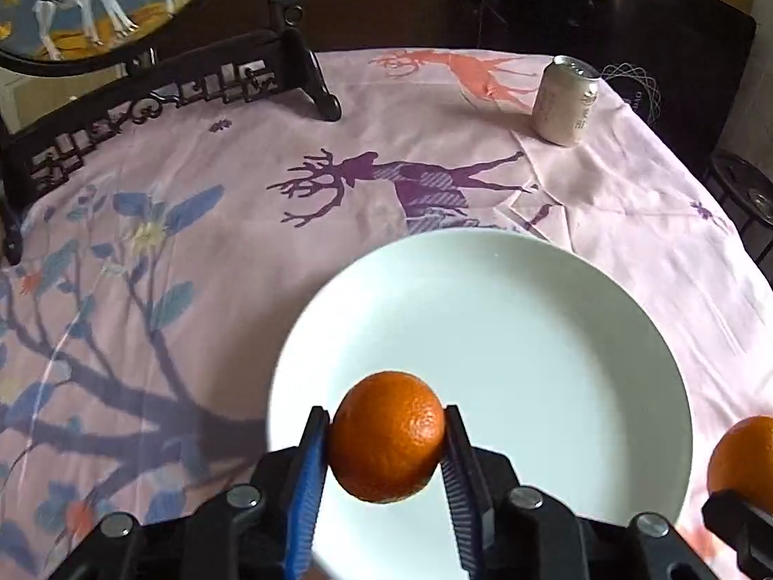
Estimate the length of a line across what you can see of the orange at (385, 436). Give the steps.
Physical span: about 3.6 cm
Edge pixels: (370, 501), (402, 372)
Span in pixels = sqrt((402 - 370)^2 + (501 - 372)^2) = 133 px
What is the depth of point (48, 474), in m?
0.205
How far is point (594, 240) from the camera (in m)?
0.328
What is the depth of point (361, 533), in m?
0.195
